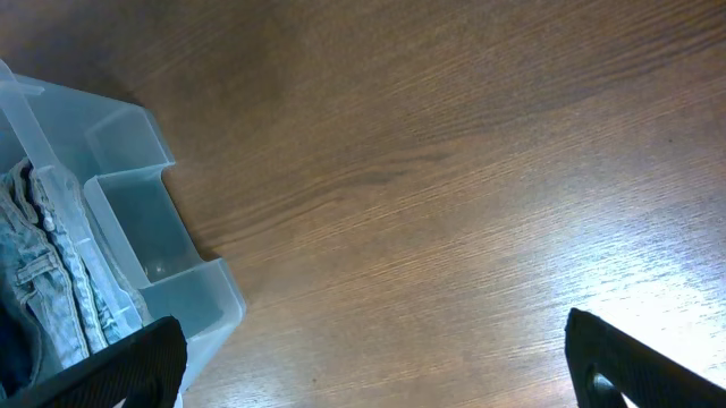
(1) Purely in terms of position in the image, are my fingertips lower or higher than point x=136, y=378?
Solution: higher
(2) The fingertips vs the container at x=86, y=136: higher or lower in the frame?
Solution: lower
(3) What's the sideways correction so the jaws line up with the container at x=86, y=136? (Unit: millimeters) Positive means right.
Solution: -276
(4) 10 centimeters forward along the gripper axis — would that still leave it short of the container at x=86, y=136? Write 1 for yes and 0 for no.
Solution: 1
